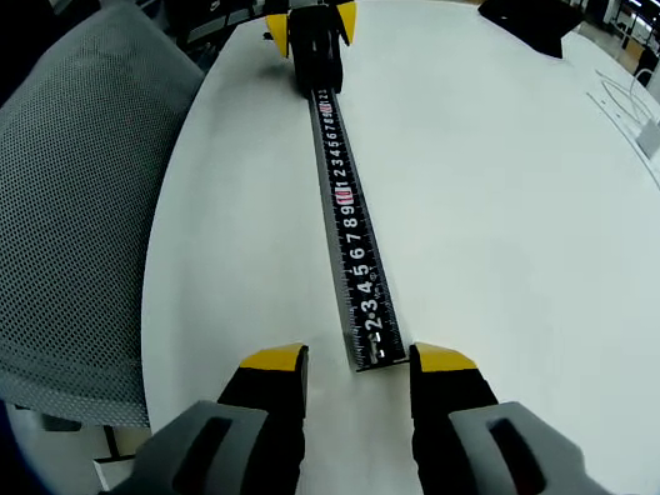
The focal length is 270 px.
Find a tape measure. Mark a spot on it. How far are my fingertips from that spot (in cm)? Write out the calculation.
Where the fingertips would meet: at (358, 343), depth ~ 12.5 cm
Tape measure: at (371, 333), depth ~ 12.4 cm
Forward = object depth - fingertip depth = 12.4 - 12.5 = -0.1 cm
Right of the fingertips ~ 0.6 cm
Down from the fingertips ~ -0.6 cm
Distance = sqrt(forward**2 + right**2 + down**2) = sqrt((-0.1)**2 + 0.6**2 + (-0.6)**2) = 0.9 cm
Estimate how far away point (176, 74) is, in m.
0.268
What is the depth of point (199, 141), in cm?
22.7
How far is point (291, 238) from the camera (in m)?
0.167
